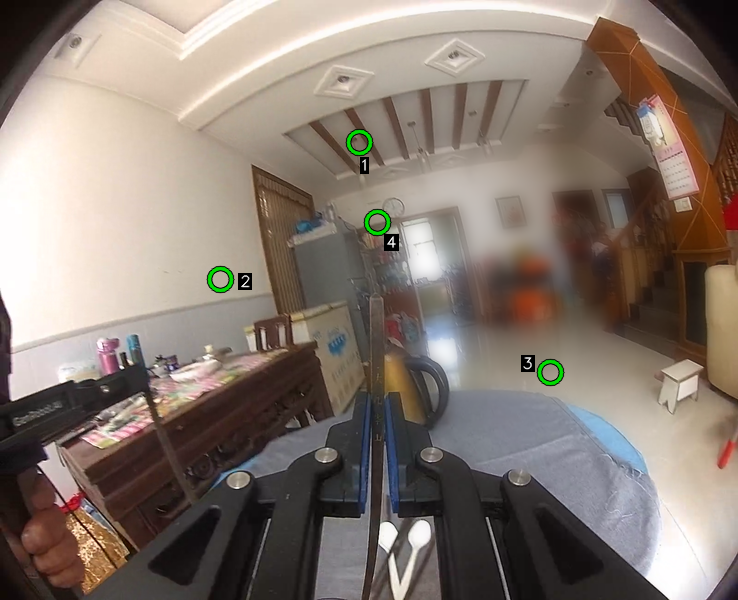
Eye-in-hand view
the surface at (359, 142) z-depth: 9.9 feet.
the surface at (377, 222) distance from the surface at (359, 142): 5.9 feet.
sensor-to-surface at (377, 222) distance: 15.5 feet.
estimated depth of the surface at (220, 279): 6.5 feet.
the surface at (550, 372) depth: 6.6 feet.
